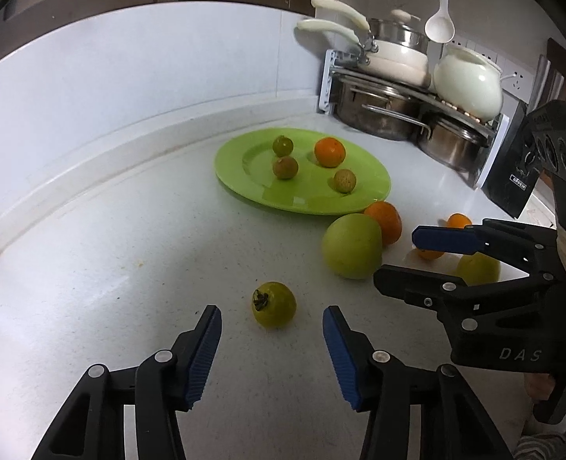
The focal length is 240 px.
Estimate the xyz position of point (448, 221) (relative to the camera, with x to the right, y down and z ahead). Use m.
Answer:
(0.200, -0.014, 0.241)

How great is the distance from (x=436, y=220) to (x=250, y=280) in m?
0.242

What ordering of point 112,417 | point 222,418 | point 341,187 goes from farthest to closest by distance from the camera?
1. point 341,187
2. point 222,418
3. point 112,417

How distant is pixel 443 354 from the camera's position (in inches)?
5.40

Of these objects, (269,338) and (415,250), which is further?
(415,250)

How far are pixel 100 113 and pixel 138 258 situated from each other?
226 mm

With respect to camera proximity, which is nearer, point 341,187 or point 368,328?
point 368,328

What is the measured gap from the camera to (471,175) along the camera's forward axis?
1.345 feet

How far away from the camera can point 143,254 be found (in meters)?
0.186

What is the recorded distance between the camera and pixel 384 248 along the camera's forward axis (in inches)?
8.46

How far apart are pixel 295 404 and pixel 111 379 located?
10.3 centimetres

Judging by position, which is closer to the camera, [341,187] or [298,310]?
[298,310]

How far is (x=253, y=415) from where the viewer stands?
10.7cm

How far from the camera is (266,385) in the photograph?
12.2 cm

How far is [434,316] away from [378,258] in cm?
7.6

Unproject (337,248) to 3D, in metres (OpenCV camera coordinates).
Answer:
(0.038, 0.012, 0.166)

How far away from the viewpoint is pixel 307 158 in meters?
0.327

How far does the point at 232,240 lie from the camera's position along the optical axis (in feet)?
0.679

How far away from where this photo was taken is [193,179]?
0.912ft

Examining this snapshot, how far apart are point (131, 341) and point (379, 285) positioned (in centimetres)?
16.7

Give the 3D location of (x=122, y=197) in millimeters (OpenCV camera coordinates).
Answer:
(-196, -44, 246)

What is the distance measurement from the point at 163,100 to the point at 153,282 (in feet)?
0.915

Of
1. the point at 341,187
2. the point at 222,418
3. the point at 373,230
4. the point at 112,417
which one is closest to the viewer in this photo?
the point at 112,417
